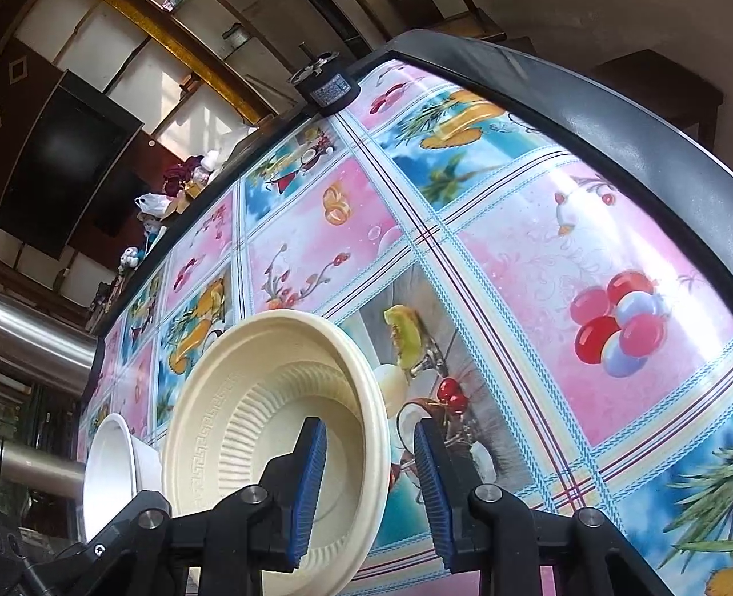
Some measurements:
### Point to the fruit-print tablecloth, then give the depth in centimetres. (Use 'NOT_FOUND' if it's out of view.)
(615, 264), 12 cm

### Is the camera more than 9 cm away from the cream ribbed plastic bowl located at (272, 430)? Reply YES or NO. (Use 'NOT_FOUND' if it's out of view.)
YES

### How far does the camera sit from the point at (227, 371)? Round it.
Its depth is about 17 cm.

